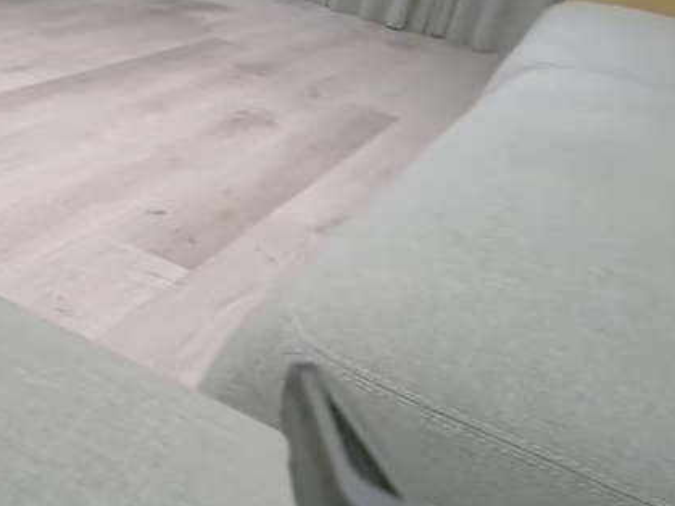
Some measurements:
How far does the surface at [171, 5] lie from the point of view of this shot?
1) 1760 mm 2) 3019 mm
2

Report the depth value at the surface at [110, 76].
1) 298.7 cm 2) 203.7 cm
2

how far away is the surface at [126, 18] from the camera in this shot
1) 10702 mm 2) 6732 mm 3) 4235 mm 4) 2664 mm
4

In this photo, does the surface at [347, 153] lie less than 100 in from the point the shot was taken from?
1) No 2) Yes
2

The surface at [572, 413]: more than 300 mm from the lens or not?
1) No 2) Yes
2

